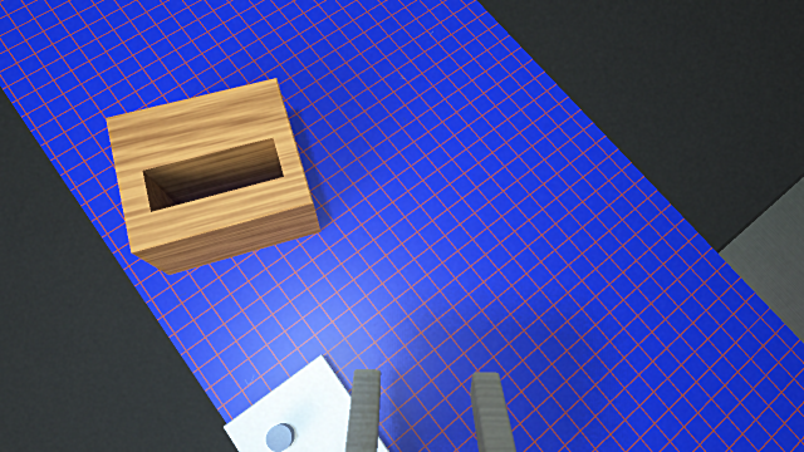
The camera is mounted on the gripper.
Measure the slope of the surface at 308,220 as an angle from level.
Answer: 90 deg
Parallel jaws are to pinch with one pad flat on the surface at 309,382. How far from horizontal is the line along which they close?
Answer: 90 deg
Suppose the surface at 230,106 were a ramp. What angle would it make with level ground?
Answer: 0 deg
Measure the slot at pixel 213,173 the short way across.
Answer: 1.7 centimeters
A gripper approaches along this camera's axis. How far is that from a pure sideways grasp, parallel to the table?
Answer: 72 deg
